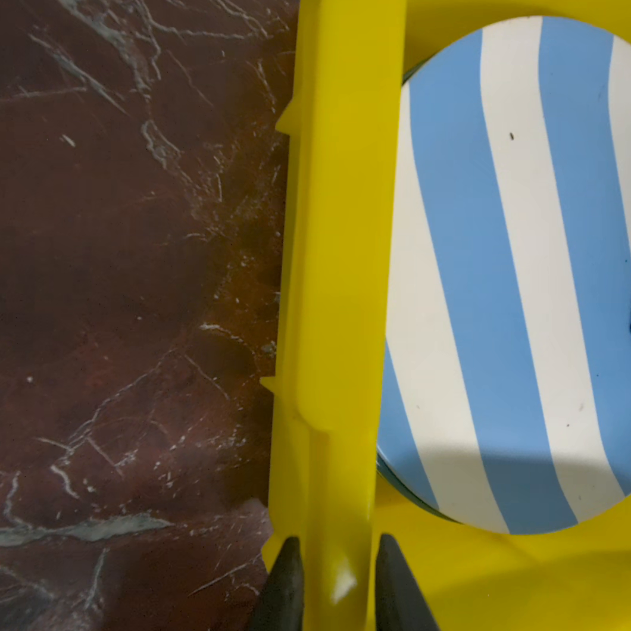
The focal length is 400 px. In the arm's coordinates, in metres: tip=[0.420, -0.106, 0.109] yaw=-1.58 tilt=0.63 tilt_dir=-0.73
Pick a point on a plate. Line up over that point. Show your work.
Plate: at (559, 218)
Where the gripper would land: (335, 557)
Error right in the picture ~ 0.123 m
Error up in the picture ~ 0.093 m
Picture right, in the arm's axes = (cos(yaw), sin(yaw)) = (cos(-1.58), sin(-1.58)) = (-0.009, -1.000)
Picture up, in the arm's axes = (-sin(yaw), cos(yaw)) = (1.000, -0.009)
Move = error right * picture right + error up * picture up = 0.123 * (-0.009, -1.000) + 0.093 * (1.000, -0.009) = (0.092, -0.124) m
Target = tip + move = (0.420, -0.106) + (0.092, -0.124) = (0.512, -0.230) m
Distance to move = sqrt(0.092**2 + (-0.124)**2) = 0.154 m
Already lined up (within 0.02 m)? 0.154 >= 0.02, so no
